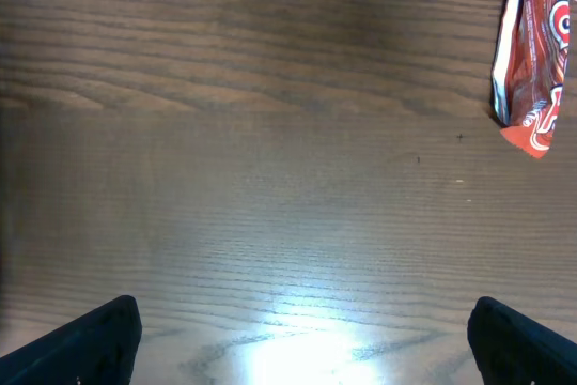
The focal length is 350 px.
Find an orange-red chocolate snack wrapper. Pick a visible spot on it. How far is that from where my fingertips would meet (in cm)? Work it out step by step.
Where the fingertips would meet: at (299, 316), depth ≈ 9.5 cm
Orange-red chocolate snack wrapper: at (529, 68), depth ≈ 27.2 cm
Ahead = object depth - fingertip depth = 27.2 - 9.5 = 17.7 cm
Right of the fingertips ≈ 18.0 cm
Down from the fingertips ≈ -13.2 cm
Total distance = √(ahead² + right² + down²) = √(17.7² + 18.0² + (-13.2)²) = 28.5 cm
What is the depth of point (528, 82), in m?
0.276
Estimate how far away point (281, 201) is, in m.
0.281
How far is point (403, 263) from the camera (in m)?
0.286
